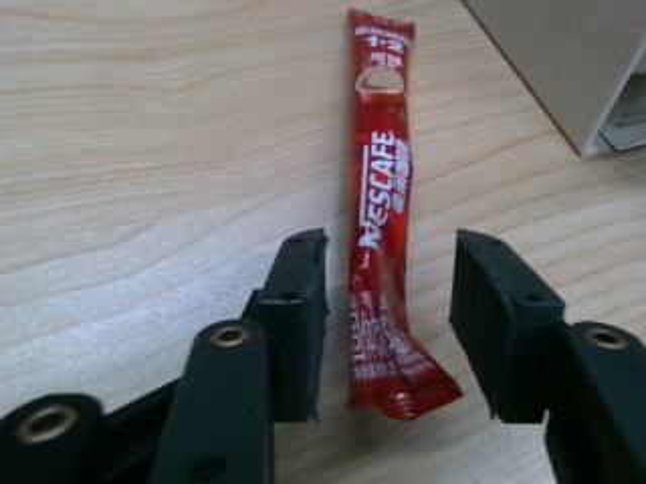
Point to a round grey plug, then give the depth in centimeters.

I can't see the round grey plug here.

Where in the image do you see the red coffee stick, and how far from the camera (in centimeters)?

(384, 216), 10.8 centimeters

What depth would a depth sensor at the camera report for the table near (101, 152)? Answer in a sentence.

It's 13.0 centimeters away.

